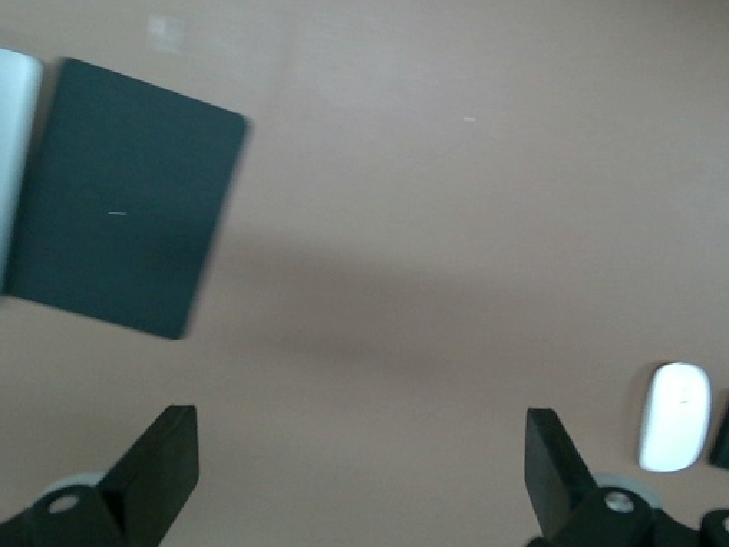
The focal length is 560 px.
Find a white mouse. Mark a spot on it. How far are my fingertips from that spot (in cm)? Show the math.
Where the fingertips would meet: pixel (362, 420), depth: about 16.4 cm
White mouse: pixel (678, 408), depth: about 54.1 cm
Ahead = object depth - fingertip depth = 54.1 - 16.4 = 37.7 cm
Right of the fingertips: about 28.5 cm
Down from the fingertips: about 13.2 cm
Total distance = sqrt(ahead^2 + right^2 + down^2) = sqrt(37.7^2 + 28.5^2 + 13.2^2) = 49.1 cm
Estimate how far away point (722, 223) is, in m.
0.540
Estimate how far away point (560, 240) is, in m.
0.522
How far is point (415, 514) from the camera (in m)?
0.538
